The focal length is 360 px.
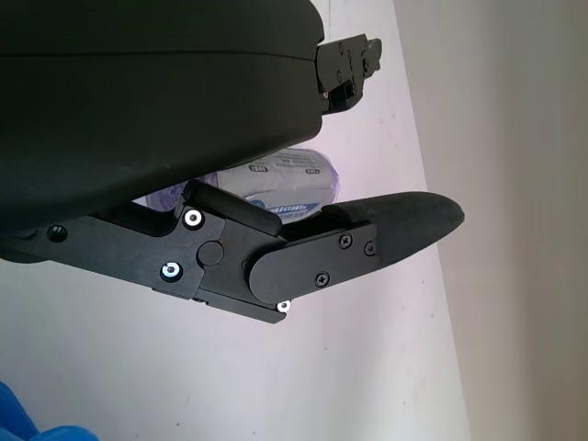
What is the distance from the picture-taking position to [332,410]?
0.909 feet

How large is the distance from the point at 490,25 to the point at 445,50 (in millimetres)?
48

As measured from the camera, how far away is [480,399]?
1.808ft

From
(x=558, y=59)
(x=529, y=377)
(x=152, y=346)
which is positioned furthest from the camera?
(x=529, y=377)

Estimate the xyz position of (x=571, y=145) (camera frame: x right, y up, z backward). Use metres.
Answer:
(0.303, 0.078, -0.388)

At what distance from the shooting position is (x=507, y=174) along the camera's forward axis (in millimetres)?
425

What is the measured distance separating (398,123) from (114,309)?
1.131ft

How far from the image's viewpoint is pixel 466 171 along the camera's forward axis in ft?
1.447

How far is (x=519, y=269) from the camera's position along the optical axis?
0.458 metres

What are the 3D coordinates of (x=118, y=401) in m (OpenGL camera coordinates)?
(-0.078, -0.082, -0.160)

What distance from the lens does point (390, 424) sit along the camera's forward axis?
0.347 metres

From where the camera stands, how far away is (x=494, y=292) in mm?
483

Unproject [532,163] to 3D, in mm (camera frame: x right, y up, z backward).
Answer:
(274, 62, -410)

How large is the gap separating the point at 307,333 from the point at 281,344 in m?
0.027

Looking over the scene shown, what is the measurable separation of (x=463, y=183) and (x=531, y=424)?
39.3cm

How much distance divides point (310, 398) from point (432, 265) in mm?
257

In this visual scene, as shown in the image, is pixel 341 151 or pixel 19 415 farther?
pixel 341 151

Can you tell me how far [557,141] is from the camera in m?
0.392

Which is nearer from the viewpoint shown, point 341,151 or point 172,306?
point 172,306

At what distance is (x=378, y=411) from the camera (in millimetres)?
331

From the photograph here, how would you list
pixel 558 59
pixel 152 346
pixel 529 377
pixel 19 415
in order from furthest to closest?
pixel 529 377, pixel 558 59, pixel 152 346, pixel 19 415

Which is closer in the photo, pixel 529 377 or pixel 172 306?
pixel 172 306

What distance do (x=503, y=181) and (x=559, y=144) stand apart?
0.066 m
